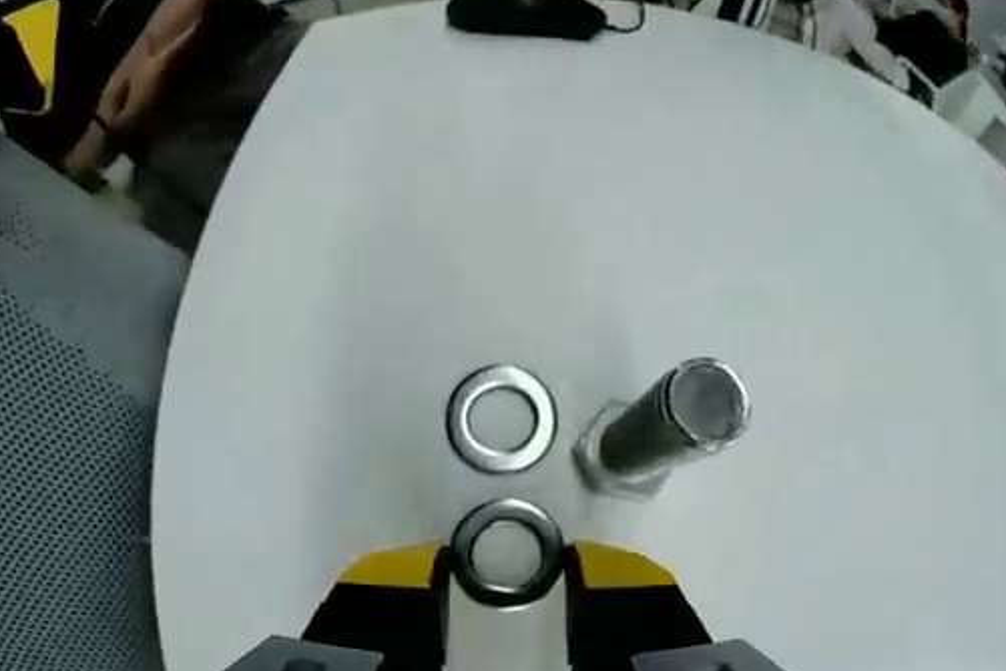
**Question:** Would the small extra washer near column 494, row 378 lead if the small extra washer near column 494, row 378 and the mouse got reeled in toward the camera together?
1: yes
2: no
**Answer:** 1

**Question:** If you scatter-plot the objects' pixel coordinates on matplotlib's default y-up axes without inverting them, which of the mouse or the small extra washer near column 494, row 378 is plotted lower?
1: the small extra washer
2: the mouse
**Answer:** 2

